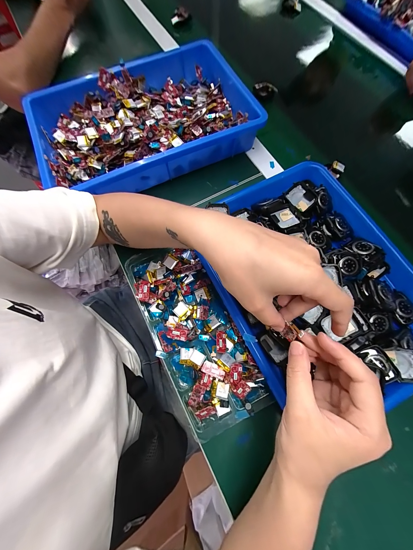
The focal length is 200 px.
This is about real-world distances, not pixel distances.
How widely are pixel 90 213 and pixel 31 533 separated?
0.280 metres

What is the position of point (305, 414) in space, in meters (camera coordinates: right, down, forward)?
(0.077, 0.109, 0.156)

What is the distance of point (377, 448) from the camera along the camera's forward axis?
5.45 inches

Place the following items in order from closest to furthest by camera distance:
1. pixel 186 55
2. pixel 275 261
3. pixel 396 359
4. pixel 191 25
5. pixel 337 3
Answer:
pixel 275 261 < pixel 396 359 < pixel 186 55 < pixel 191 25 < pixel 337 3

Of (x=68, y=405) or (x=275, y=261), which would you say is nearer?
(x=275, y=261)

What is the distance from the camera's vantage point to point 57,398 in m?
0.199

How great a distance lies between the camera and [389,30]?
46.4cm

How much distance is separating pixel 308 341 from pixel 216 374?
0.126 metres

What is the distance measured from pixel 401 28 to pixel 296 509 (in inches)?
34.63

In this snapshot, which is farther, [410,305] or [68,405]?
[410,305]

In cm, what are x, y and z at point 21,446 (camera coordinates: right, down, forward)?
(-14.5, 13.5, 15.6)

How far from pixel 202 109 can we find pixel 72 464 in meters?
0.525

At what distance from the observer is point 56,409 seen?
0.194 m

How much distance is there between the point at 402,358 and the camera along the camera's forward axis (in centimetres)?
23.5

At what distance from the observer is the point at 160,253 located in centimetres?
31.0

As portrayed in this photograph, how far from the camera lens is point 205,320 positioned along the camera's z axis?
281mm

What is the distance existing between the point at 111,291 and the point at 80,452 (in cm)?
36.7

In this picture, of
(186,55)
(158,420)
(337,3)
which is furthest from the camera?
(337,3)

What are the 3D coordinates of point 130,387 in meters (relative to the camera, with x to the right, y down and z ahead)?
(-0.131, 0.193, 0.342)

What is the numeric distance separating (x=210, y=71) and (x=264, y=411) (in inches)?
22.81

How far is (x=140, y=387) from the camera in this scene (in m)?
0.353

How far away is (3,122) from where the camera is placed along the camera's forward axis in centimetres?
58.2

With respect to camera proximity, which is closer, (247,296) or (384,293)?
(247,296)
